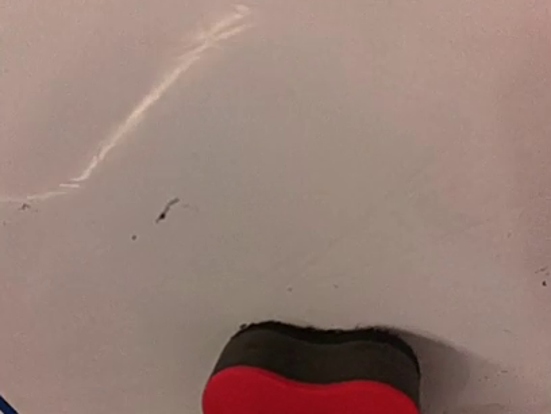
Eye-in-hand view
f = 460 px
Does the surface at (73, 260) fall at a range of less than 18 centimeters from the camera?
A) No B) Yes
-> B
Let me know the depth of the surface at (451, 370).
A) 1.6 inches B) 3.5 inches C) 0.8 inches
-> B
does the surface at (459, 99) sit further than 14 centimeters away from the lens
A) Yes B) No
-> B
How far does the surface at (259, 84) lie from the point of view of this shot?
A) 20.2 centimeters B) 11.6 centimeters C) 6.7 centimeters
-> C
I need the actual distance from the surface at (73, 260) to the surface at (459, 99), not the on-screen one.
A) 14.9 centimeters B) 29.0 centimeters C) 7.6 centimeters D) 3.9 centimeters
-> C
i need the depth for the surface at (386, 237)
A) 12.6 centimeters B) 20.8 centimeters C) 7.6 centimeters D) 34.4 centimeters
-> C
